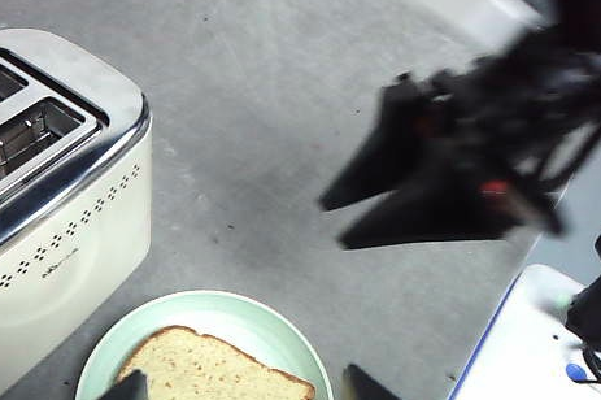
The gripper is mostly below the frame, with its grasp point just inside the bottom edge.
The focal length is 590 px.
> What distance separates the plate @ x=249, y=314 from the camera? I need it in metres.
0.536m
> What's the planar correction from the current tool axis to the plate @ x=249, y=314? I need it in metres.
right 0.002m / down 0.179m
